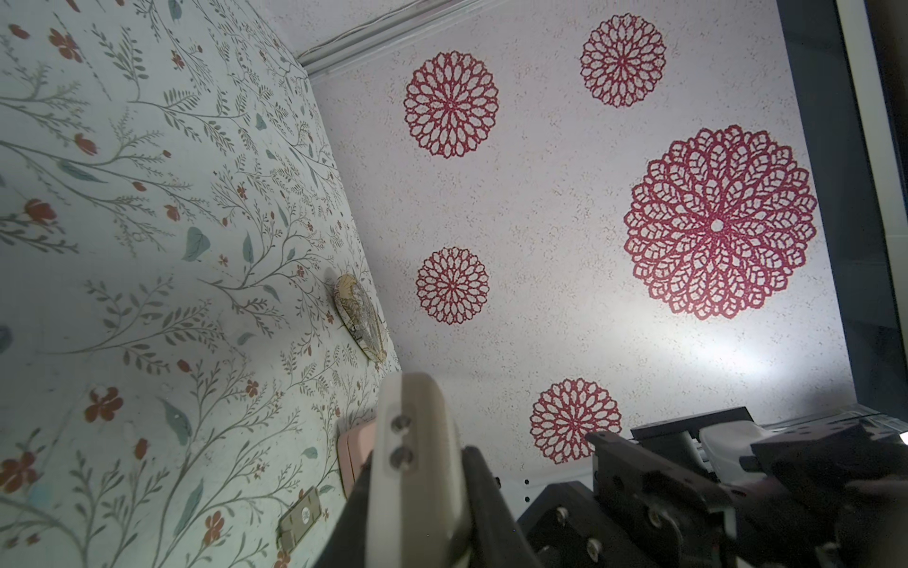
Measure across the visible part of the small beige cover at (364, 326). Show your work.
Physical size ≈ 15.3 cm
Edge pixels: (340, 277), (382, 362)
Apparent size = sqrt((382 - 340)^2 + (362 - 277)^2) = 95 px
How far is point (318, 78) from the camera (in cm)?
71.4
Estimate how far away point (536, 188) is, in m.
0.704
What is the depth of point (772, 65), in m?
0.639
